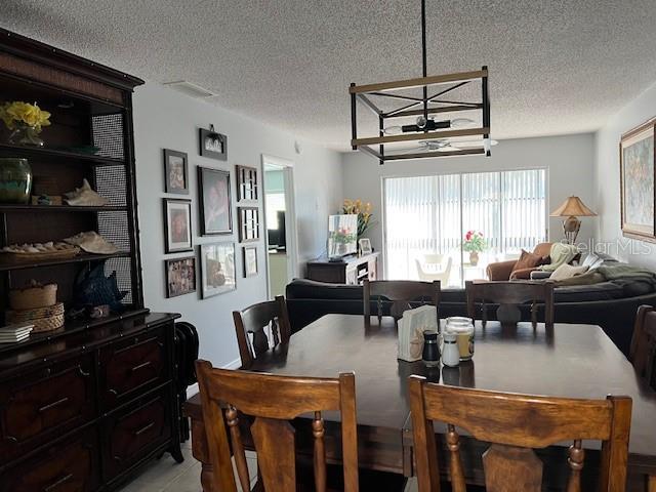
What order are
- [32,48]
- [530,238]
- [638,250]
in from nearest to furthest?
[32,48] → [638,250] → [530,238]

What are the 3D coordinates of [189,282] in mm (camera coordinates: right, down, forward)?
(-1086, 284, 3895)

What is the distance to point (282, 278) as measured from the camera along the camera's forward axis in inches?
245

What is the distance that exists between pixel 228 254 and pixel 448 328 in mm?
2924

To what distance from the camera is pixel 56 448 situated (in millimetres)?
2094

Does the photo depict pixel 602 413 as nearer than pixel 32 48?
Yes

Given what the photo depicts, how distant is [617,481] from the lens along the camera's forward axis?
3.20 feet

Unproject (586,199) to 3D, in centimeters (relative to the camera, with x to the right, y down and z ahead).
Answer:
(353, -64, 679)

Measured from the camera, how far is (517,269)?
20.5 ft

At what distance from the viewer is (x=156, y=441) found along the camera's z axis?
2.72 metres

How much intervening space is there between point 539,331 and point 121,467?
213 centimetres

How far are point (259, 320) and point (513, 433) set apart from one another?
146cm

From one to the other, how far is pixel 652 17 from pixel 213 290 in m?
3.49

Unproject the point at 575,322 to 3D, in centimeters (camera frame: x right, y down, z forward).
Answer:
(158, 49, 318)

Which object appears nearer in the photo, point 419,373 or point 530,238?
point 419,373

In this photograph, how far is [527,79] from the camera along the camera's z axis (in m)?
3.73

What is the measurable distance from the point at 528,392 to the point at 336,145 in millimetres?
5678

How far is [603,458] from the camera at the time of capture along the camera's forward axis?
1.00 meters

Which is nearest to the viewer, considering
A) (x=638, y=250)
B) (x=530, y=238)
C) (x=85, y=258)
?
(x=85, y=258)

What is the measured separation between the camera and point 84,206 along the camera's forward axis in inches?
101

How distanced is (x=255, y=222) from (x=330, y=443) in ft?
12.5

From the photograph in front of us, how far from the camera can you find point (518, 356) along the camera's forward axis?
193cm
